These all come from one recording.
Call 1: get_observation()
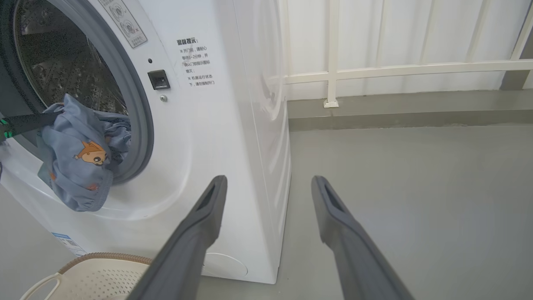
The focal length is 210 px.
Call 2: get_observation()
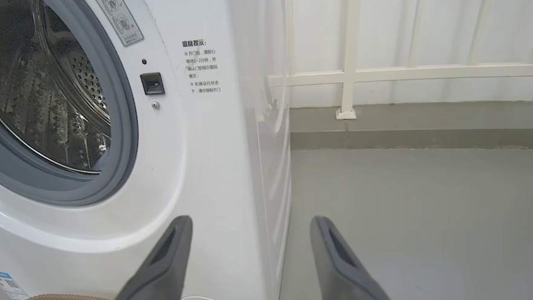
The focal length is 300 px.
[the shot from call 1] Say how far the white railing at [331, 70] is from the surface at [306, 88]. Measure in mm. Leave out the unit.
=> 151
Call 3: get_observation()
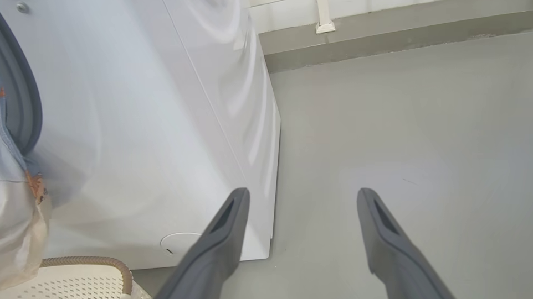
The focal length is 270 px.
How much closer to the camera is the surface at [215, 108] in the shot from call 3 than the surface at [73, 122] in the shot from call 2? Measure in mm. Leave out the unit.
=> 247
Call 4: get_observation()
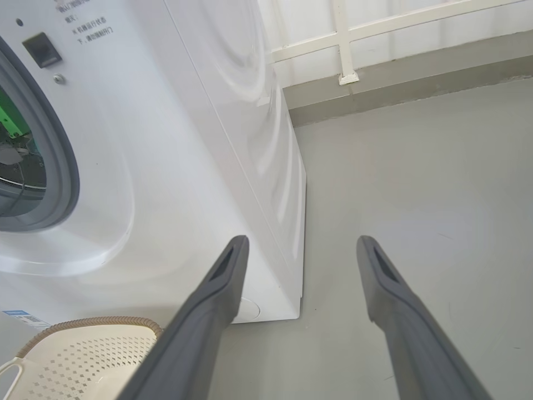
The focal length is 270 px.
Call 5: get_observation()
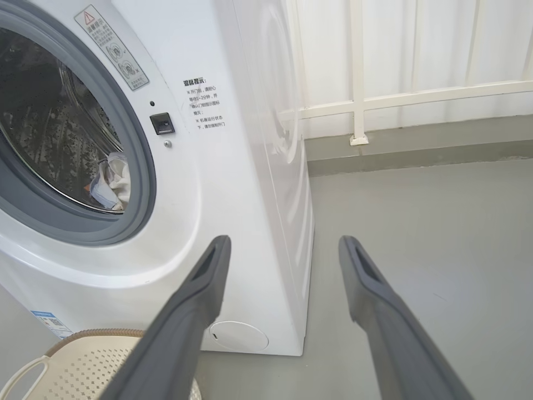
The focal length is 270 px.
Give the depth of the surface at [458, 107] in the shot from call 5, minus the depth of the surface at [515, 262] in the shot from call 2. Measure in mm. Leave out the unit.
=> 387
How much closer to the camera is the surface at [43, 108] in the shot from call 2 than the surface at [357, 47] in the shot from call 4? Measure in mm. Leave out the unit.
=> 341
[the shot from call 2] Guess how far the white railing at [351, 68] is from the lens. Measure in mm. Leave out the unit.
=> 999
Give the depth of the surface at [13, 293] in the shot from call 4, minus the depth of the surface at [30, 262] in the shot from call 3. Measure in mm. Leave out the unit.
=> 135
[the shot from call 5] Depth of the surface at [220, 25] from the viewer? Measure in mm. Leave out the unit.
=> 215
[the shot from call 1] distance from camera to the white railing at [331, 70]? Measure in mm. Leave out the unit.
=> 911
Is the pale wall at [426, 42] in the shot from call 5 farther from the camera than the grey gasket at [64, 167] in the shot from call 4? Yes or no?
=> yes
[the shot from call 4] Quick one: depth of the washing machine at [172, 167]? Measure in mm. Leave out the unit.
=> 246
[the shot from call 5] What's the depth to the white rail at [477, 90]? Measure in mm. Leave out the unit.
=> 866
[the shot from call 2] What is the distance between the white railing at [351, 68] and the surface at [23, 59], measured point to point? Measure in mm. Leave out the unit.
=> 877
